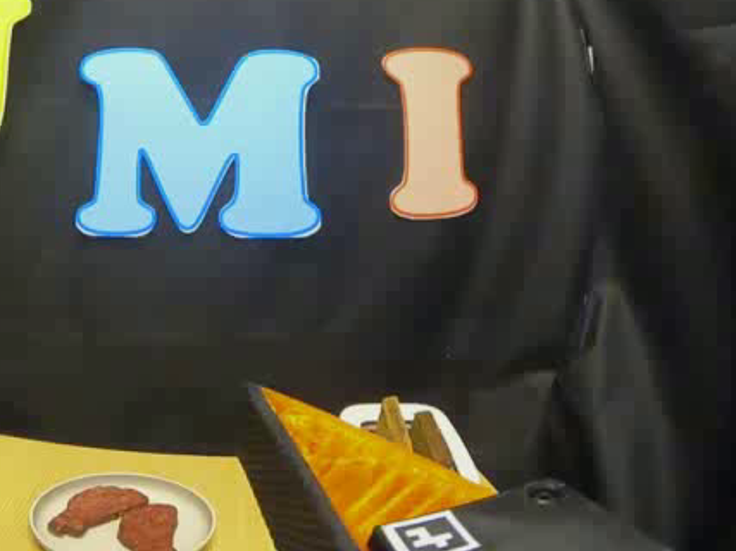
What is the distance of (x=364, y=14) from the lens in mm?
803

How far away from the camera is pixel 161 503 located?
1.894ft

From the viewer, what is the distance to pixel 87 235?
2.235 feet

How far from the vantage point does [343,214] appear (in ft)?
2.74

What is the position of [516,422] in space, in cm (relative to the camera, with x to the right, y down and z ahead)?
(29.9, 30.7, 96.7)

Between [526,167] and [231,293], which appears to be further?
[526,167]

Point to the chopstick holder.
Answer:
(412, 426)

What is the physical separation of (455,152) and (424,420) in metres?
0.53

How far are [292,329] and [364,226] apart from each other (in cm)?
20.7

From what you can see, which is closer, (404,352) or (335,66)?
(335,66)

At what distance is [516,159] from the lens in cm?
94.3

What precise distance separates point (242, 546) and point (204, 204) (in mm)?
518

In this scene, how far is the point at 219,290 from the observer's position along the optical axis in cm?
77.8

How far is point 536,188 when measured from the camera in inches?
37.65

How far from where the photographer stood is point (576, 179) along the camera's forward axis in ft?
3.13

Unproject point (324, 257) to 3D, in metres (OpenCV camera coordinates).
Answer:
(-0.066, -0.031, 0.835)

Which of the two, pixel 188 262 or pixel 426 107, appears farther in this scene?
pixel 426 107

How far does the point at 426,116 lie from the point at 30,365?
0.76m
